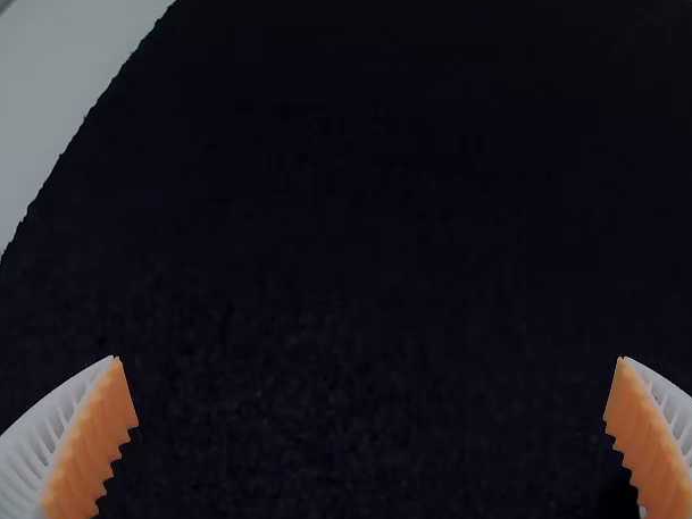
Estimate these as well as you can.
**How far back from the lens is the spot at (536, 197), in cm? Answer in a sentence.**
In camera coordinates, the spot at (536, 197) has a depth of 33.6 centimeters.

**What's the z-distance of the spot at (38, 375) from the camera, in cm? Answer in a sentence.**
Measured from the camera, the spot at (38, 375) is 24.4 centimeters away.

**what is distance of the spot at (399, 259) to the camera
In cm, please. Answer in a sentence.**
The spot at (399, 259) lies at roughly 30.0 centimeters from the camera.

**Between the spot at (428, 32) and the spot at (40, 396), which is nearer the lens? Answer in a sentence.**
Checking the spot at (40, 396) against the spot at (428, 32), the one with less depth is the spot at (40, 396).

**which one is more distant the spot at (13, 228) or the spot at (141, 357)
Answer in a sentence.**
As for the spot at (13, 228) and the spot at (141, 357), the farther away is the spot at (13, 228).

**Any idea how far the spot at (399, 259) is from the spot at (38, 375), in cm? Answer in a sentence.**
As the crow flies, the spot at (399, 259) to the spot at (38, 375) is 18.1 centimeters.

